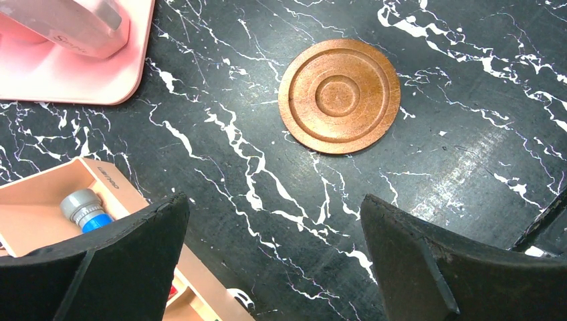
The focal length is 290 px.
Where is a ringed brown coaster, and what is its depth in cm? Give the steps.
Pixel: (339, 87)
Endpoints: (279, 96), (400, 96)
Size in the image = 400 - 279 = 121 px
Actual size ~ 10.9 cm
Depth = focal length * actual size / size in the image = 290 * 10.9 / 121 = 26.1 cm
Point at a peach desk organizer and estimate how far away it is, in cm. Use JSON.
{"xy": [36, 227], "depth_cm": 24.7}
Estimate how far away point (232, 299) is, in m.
0.260
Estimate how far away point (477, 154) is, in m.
0.243
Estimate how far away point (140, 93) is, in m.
0.315
